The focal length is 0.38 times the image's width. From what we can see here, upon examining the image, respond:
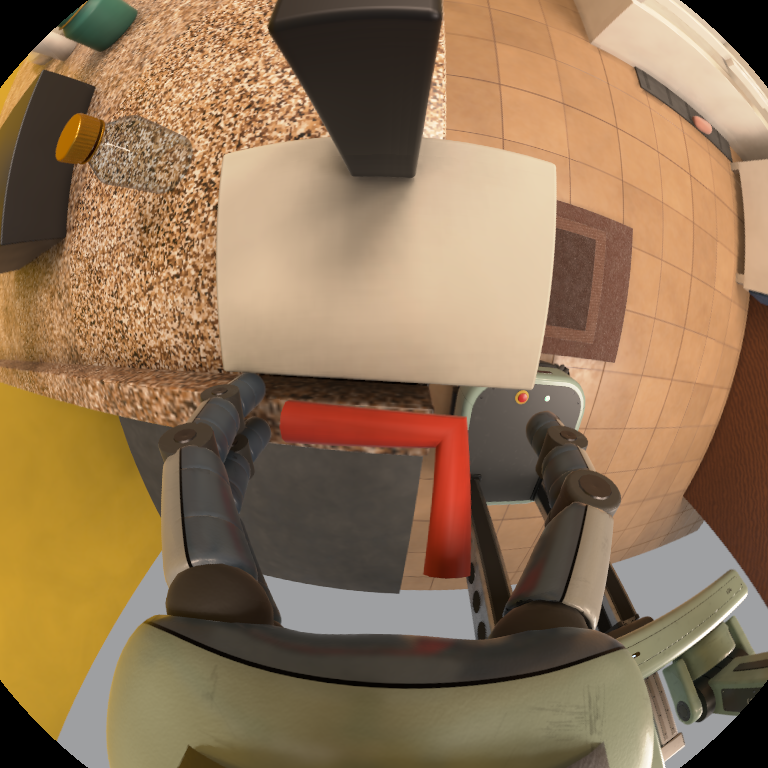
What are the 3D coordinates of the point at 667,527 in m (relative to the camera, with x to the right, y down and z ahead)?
(2.612, 1.322, 1.539)

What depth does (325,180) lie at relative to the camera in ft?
0.29

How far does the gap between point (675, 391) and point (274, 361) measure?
198.6 centimetres

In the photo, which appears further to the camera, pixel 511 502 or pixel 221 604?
pixel 511 502

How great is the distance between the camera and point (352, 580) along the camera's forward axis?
2.175 ft

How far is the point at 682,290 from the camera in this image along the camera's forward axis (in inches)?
35.01

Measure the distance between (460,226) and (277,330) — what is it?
0.08 m

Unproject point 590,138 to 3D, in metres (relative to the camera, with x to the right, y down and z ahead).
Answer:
(0.884, -1.051, 0.704)

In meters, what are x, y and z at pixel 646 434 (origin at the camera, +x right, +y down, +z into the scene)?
(1.523, 0.293, 1.195)

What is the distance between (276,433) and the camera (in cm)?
15.4

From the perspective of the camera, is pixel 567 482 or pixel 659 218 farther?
pixel 659 218

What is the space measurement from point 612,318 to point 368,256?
53.18 inches

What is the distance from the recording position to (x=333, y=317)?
0.358ft

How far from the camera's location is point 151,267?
0.487ft

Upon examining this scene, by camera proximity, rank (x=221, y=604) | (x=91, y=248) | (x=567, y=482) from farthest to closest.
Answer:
(x=91, y=248)
(x=567, y=482)
(x=221, y=604)

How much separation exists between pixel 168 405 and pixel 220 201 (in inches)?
5.09

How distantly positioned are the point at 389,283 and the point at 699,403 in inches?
90.40

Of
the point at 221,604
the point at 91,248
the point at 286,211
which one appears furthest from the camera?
the point at 91,248

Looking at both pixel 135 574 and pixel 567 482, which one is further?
pixel 135 574

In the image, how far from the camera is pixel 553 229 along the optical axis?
9.1cm

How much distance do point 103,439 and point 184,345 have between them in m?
1.21

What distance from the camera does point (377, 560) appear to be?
24.37 inches

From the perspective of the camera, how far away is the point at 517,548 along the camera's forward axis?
152.5 centimetres
